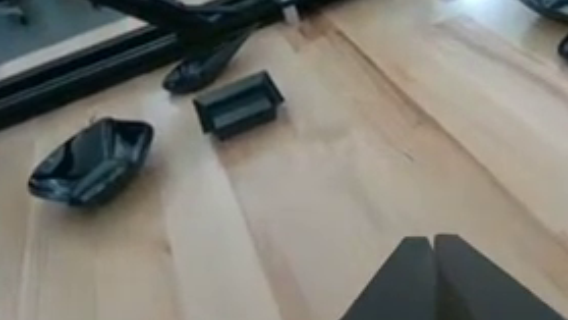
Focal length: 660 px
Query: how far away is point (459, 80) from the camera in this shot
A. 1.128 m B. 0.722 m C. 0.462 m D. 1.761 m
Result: C
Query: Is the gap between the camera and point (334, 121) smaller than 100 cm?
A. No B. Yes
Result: B
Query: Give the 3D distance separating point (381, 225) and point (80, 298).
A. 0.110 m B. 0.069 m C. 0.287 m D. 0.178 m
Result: D
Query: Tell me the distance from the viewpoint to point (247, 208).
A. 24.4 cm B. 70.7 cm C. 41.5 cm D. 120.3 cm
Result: C
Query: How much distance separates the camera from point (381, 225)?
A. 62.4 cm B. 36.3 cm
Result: B
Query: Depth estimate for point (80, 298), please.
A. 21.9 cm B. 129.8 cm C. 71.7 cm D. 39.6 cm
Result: D
